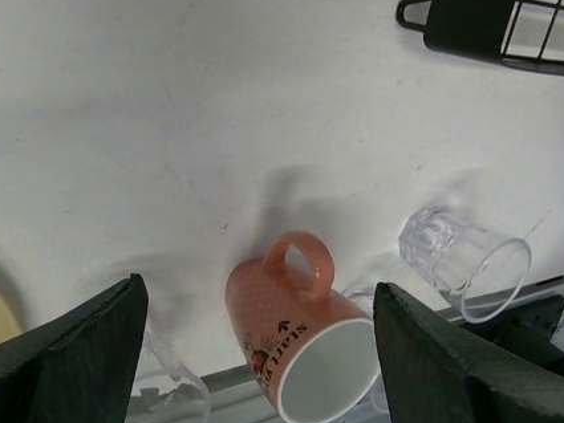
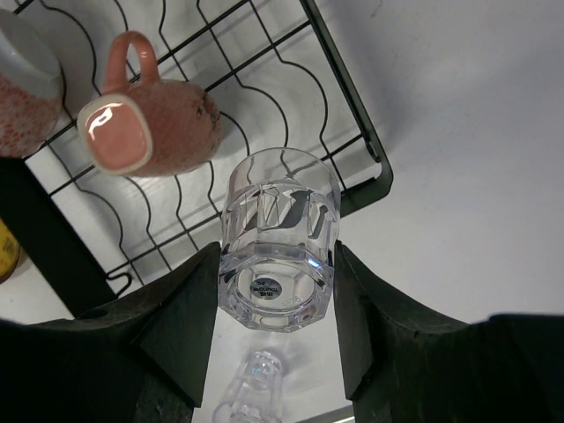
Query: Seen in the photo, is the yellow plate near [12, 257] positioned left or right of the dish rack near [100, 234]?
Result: Left.
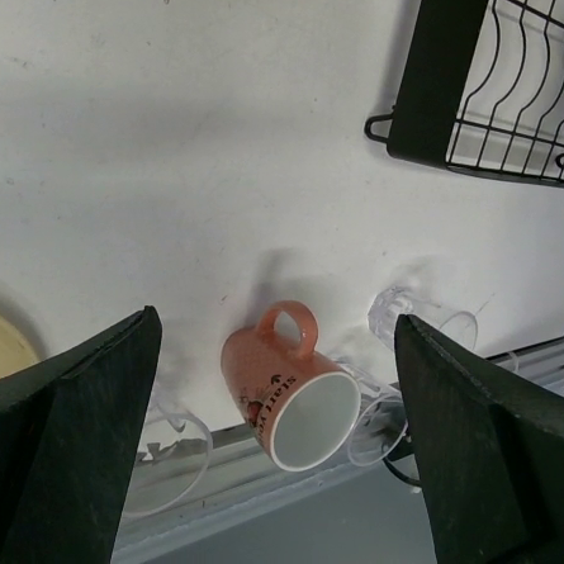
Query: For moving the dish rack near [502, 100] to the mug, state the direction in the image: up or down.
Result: Down.
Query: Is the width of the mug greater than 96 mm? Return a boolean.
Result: False
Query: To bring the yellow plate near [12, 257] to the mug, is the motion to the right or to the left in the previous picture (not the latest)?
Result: Right.
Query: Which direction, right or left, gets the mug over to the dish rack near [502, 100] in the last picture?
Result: Right.
